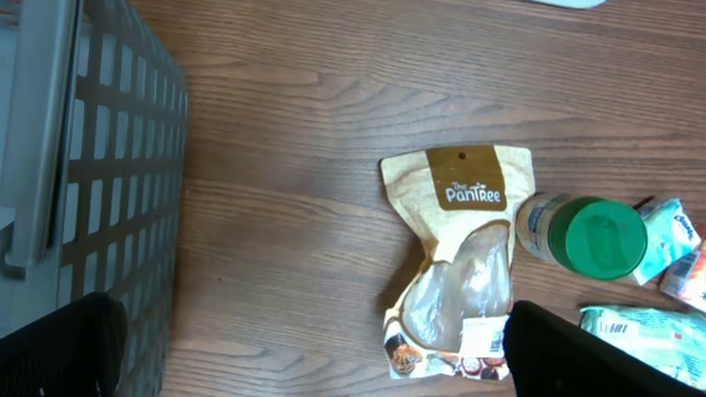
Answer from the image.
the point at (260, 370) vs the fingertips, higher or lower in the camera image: lower
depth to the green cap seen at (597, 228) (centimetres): 32.0
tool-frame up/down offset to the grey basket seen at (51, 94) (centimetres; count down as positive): -3.7
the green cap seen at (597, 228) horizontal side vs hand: right
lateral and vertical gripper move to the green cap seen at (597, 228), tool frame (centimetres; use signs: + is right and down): [23.0, 10.7]
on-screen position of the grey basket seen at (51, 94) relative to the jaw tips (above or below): above
